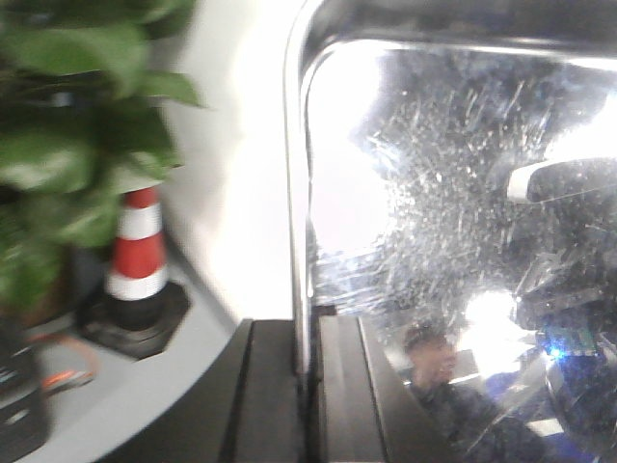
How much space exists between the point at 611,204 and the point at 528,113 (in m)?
0.049

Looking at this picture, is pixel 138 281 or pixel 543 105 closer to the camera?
pixel 543 105

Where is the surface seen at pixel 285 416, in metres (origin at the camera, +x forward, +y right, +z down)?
(0.078, -0.002, 0.034)

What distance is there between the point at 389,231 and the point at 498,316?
5.1 centimetres

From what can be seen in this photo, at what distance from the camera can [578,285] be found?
17.9 cm

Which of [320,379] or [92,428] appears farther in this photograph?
[92,428]

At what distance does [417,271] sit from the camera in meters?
0.166

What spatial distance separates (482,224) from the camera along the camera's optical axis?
17.3 centimetres

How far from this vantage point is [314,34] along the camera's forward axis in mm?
157

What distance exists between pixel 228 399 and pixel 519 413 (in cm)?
13.1

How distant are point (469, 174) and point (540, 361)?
71 millimetres

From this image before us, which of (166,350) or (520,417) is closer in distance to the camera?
(520,417)

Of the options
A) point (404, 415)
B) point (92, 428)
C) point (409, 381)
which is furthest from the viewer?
point (92, 428)

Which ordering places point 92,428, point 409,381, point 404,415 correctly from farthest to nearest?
point 92,428 → point 409,381 → point 404,415

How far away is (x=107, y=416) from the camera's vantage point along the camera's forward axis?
3.099 feet

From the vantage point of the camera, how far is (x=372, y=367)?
8.8 centimetres

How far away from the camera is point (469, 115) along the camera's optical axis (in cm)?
17.0

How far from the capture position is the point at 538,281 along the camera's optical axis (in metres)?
0.176

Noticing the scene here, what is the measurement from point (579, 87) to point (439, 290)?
0.308ft

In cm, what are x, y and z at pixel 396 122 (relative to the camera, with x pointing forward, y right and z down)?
(16.6, 3.4, -3.0)

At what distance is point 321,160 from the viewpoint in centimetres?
15.7

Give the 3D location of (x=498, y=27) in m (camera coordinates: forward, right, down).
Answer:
(0.171, 0.072, -0.065)

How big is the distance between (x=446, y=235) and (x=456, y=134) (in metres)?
0.036
